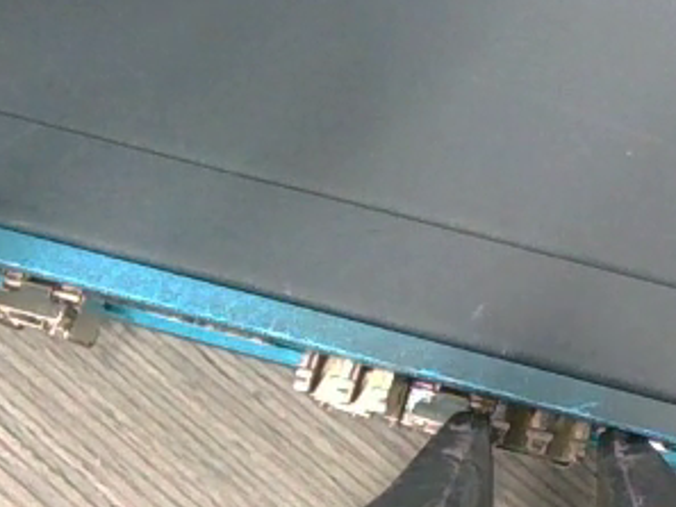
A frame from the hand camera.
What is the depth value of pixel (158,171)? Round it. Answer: Approximately 15 cm.
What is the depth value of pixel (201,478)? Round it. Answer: Approximately 18 cm.
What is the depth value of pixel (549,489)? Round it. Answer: Approximately 16 cm.
